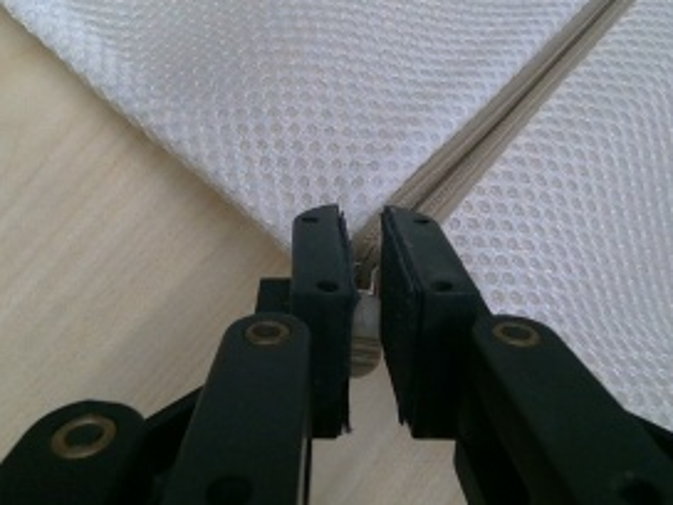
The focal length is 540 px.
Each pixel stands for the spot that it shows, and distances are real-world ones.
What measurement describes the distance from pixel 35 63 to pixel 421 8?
0.368 feet

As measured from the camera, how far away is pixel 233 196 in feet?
0.46

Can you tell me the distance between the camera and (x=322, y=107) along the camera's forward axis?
0.476ft

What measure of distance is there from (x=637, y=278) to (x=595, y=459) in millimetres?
118

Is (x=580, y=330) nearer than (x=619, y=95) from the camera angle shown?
Yes

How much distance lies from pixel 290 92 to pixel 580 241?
9.1 centimetres

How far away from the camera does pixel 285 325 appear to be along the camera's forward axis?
77mm

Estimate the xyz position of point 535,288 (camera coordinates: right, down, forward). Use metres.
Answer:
(0.054, 0.010, 0.146)

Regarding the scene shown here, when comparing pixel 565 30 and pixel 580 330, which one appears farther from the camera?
pixel 565 30

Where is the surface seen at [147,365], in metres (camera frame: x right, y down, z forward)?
(-0.047, 0.028, 0.131)

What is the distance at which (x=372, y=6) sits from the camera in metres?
0.16

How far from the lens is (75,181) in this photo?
0.14 meters

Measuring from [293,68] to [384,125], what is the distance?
1.21 inches

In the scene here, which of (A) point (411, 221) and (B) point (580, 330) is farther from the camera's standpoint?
(B) point (580, 330)

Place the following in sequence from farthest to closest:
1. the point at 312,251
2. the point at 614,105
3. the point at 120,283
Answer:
the point at 614,105, the point at 120,283, the point at 312,251

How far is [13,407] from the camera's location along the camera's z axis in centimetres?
12.4

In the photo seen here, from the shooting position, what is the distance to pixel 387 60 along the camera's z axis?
0.515 ft

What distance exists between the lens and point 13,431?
0.404ft

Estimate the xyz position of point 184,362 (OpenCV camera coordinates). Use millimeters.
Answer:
(-38, 27, 133)

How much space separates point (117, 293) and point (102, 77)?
0.06 m

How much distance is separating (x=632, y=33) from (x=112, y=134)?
16.3 cm

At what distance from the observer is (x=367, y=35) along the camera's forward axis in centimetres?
15.7

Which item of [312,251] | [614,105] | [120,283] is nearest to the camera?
[312,251]
